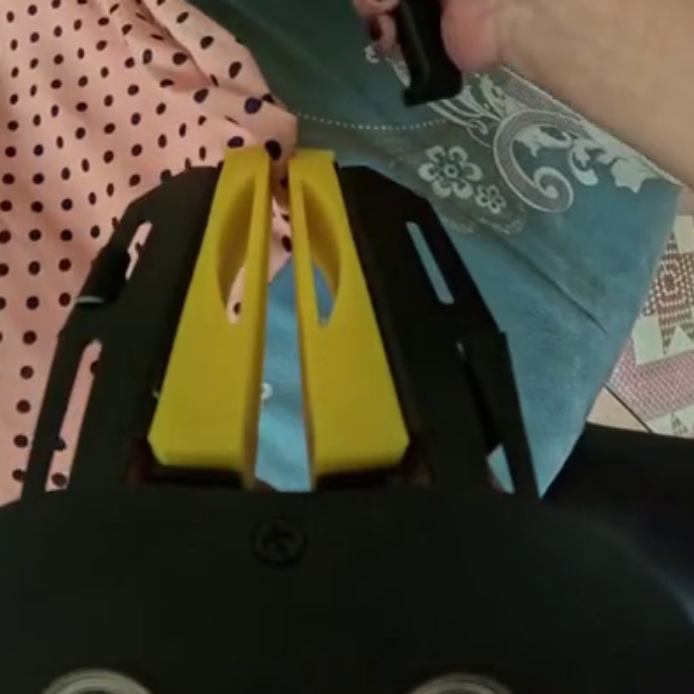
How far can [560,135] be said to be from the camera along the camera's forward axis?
0.314m

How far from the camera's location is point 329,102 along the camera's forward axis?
0.276 m

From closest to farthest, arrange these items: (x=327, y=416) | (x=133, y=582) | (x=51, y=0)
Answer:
(x=133, y=582), (x=327, y=416), (x=51, y=0)

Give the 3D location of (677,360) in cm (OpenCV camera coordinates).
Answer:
(75.0, 8.7, 102.1)

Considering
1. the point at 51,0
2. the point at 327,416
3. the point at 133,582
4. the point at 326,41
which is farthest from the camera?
the point at 326,41

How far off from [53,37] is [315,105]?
163 mm

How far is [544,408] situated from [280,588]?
25.5 centimetres

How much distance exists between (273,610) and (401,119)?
0.292m

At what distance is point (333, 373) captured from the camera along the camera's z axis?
7.9 centimetres

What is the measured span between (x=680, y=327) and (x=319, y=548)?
1258 mm

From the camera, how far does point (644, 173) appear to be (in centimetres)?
32.7

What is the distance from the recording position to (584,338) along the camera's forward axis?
0.295 m

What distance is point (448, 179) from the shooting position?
0.288 m

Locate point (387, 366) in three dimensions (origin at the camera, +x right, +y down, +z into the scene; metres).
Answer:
(0.006, 0.003, 0.081)

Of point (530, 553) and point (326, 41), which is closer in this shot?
point (530, 553)

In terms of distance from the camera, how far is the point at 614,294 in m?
0.304

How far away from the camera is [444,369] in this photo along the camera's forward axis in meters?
0.081

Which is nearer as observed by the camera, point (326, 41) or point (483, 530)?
point (483, 530)

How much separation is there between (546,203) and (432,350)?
0.264m

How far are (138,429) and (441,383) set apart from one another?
1.82 inches

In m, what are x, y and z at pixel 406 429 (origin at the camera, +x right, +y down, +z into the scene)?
(0.009, 0.013, 0.076)

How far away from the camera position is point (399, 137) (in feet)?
0.931

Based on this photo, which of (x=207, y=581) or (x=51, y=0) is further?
(x=51, y=0)
